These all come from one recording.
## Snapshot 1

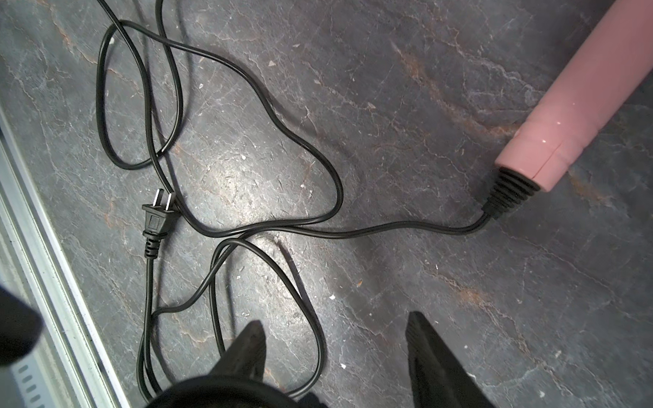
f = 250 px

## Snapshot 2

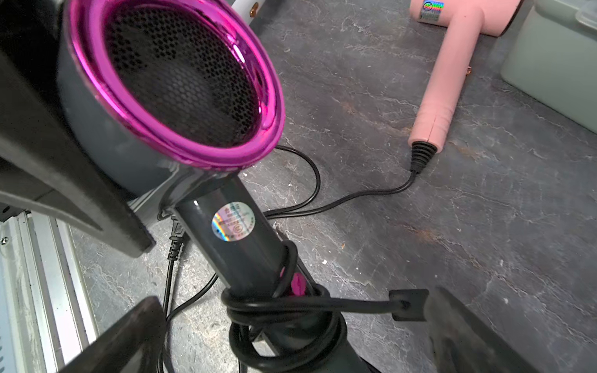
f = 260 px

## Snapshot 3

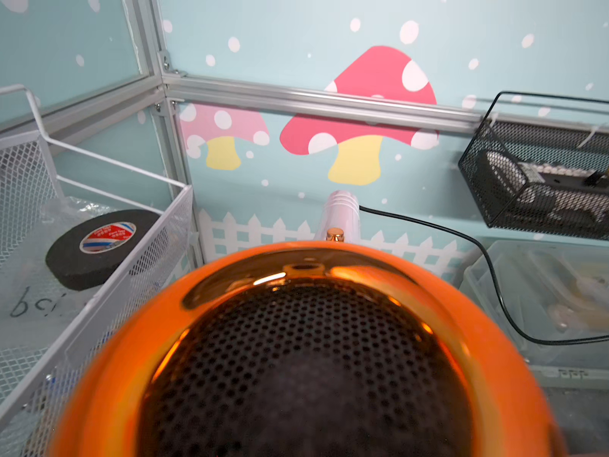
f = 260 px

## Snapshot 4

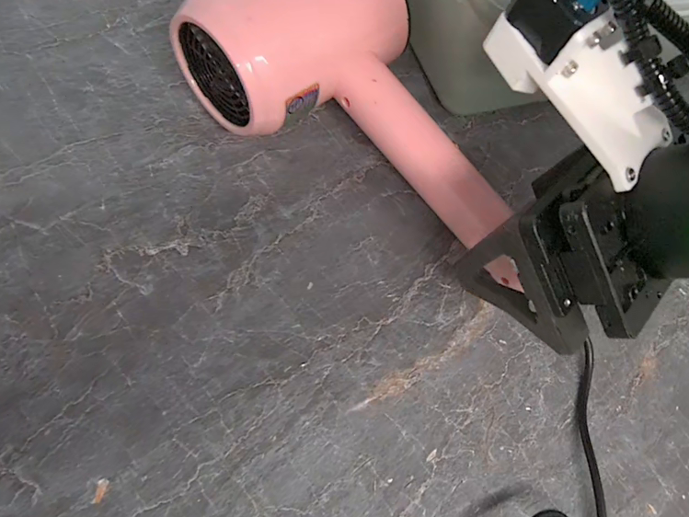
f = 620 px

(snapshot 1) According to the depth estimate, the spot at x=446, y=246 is 18.3 cm from the camera.
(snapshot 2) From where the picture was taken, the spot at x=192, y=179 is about 8.8 cm away.
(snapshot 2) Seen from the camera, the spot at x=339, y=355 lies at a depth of 12.7 cm.
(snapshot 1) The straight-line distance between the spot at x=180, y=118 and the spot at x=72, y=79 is 13.3 cm.
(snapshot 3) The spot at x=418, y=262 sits 65.4 cm from the camera.
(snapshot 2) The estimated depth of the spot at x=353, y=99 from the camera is 33.2 cm.
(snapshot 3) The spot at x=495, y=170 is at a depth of 38.0 cm.
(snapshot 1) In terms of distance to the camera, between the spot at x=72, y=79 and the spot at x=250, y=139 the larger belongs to the spot at x=72, y=79.
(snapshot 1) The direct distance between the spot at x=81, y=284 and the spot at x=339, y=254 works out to 26.7 cm.
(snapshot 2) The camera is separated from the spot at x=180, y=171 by 8.0 cm.
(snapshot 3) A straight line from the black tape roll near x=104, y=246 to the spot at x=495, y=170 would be 49.7 cm long.
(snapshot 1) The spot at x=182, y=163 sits 22.6 cm from the camera.
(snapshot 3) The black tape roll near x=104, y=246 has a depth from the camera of 22.3 cm.
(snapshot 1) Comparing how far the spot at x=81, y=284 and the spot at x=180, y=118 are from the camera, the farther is the spot at x=81, y=284.
